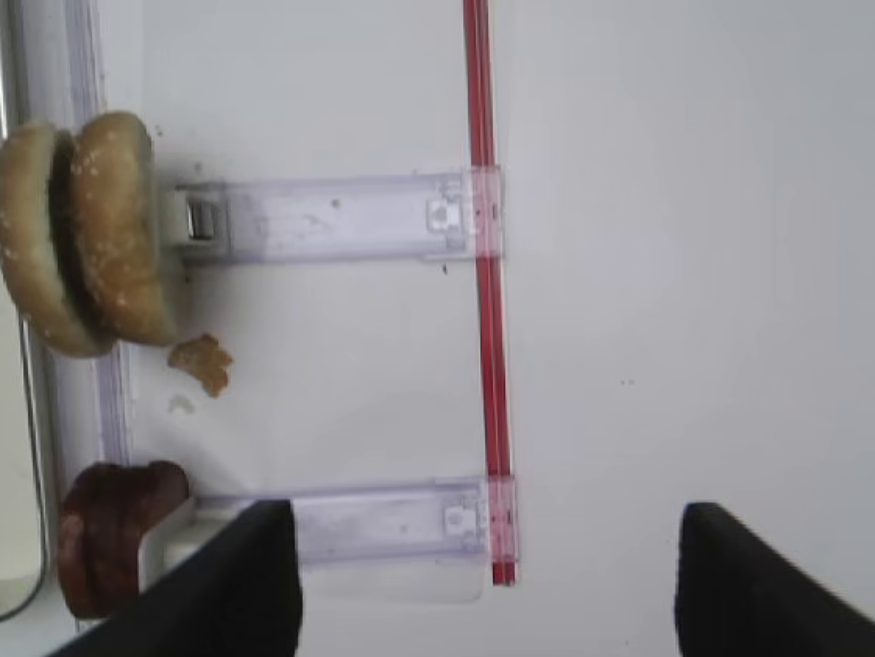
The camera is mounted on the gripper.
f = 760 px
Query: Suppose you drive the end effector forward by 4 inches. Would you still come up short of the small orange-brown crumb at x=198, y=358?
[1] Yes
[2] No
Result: 1
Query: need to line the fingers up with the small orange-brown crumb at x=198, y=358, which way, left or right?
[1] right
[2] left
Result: 2
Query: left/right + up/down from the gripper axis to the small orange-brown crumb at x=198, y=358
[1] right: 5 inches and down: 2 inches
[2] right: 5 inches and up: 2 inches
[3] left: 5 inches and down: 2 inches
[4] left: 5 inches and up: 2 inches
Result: 3
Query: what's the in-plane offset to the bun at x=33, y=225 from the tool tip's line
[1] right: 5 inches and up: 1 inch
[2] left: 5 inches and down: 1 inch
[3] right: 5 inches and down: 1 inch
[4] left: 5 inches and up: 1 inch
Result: 4
